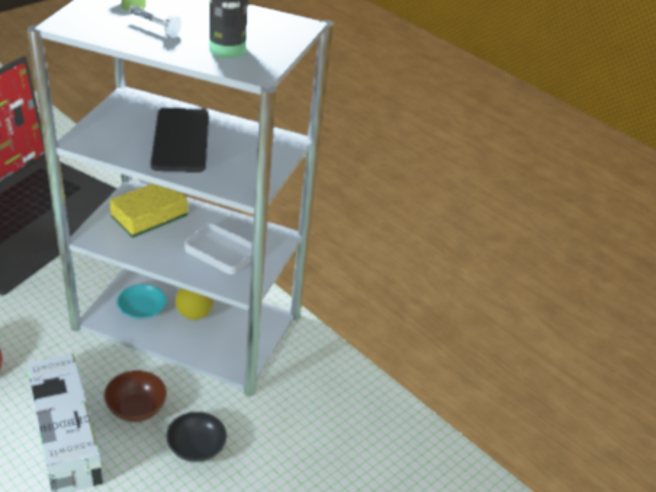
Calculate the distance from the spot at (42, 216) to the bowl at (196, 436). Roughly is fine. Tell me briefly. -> The real-world distance between the spot at (42, 216) and the bowl at (196, 436) is approximately 2 ft.
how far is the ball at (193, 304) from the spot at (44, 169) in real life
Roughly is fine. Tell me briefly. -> distance from the spot at (44, 169) to the ball at (193, 304) is roughly 2 ft
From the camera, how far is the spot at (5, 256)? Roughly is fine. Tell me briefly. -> The estimated depth of the spot at (5, 256) from the camera is 5 ft.
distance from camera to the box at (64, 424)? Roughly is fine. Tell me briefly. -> The camera sees the box at (64, 424) at a depth of 4 ft.
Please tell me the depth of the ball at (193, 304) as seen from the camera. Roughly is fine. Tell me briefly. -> From the viewpoint of this photo, the ball at (193, 304) is 5 ft away.
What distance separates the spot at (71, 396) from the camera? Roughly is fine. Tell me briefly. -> The distance from the camera to the spot at (71, 396) is 4 ft.
